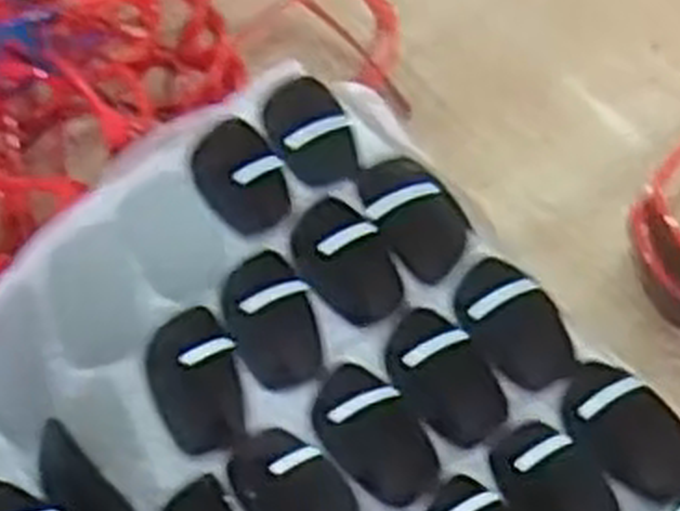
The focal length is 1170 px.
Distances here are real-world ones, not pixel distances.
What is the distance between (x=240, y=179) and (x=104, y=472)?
0.460 ft

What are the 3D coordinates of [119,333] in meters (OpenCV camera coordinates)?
(-0.082, 0.029, 0.447)

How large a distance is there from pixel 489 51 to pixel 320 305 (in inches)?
9.95

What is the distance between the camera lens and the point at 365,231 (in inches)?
18.16

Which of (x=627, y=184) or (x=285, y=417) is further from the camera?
(x=627, y=184)

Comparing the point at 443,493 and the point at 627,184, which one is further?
the point at 627,184

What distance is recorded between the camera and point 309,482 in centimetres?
45.0

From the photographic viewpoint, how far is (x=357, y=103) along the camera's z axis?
1.588 feet

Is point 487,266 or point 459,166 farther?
point 459,166

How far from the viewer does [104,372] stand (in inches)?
17.14

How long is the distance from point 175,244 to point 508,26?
275mm

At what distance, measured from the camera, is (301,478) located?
449 mm

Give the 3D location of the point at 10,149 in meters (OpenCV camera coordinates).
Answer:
(-0.167, -0.054, 0.600)

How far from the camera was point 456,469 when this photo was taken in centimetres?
42.1

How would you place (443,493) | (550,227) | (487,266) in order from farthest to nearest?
1. (550,227)
2. (487,266)
3. (443,493)

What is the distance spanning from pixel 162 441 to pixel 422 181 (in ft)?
0.475

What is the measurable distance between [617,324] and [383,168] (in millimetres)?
159

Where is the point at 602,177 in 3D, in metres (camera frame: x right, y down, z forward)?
(0.135, -0.040, 0.595)

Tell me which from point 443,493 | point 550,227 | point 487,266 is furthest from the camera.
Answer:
point 550,227

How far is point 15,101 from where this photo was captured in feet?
2.061

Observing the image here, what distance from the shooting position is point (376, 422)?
17.88 inches

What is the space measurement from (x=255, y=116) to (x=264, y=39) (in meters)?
0.159

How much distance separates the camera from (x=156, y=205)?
46.6cm
